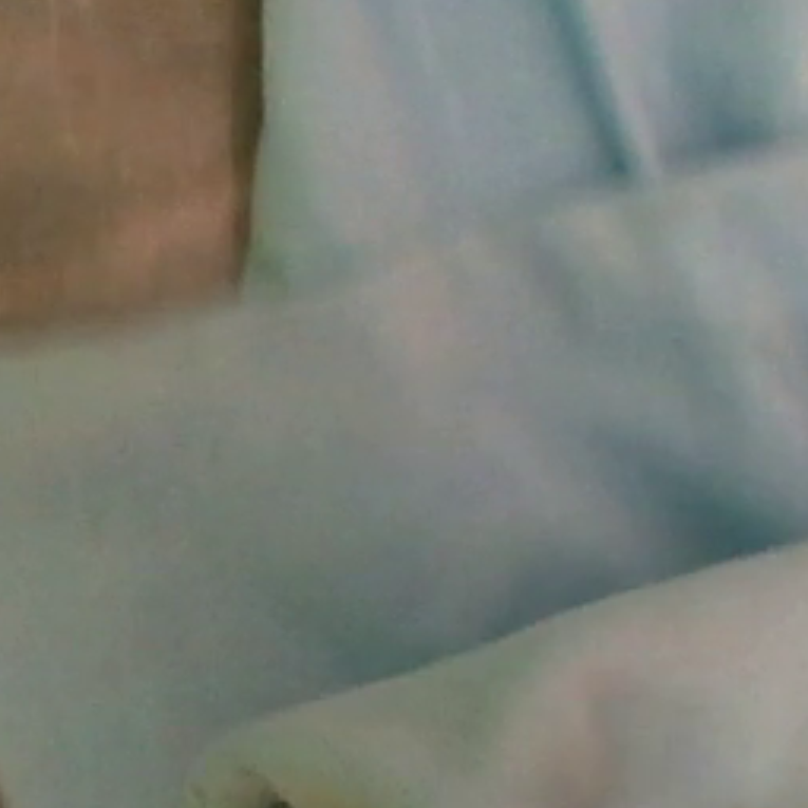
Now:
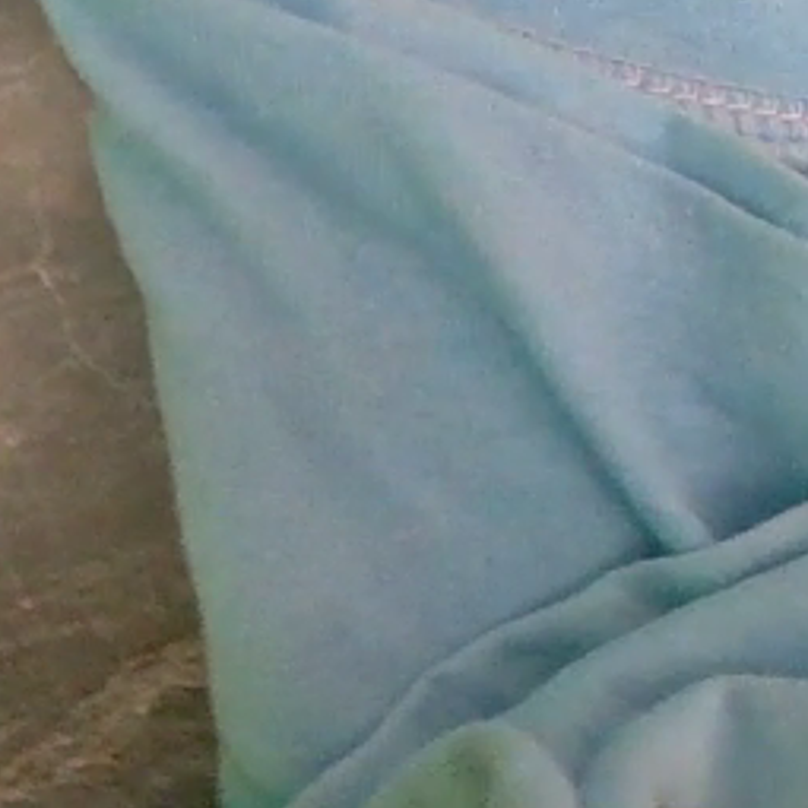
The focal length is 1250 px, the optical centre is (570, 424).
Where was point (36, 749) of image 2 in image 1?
[52, 257]
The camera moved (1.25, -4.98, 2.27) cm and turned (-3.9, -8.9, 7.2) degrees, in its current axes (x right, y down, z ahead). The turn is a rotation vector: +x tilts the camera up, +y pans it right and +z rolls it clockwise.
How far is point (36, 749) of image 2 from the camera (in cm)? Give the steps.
In image 1: (52, 257)
Lens distortion: small
Corrected for the turn = (52, 257) rotated by (3.9, 8.9, -7.2) degrees = (242, 232)
Disparity in y = 232 - 749 = -517 px
Pixels from centre = 232 - 424 = -192 px
Depth = (focal length · move down - pixels from centre · move ahead) / disparity = (1250 · (-4.98) - (-192) · 2.27) / (-517) = (-6225 - (-435.84)) / (-517) = -5789.16 / (-517) = 11.2 cm
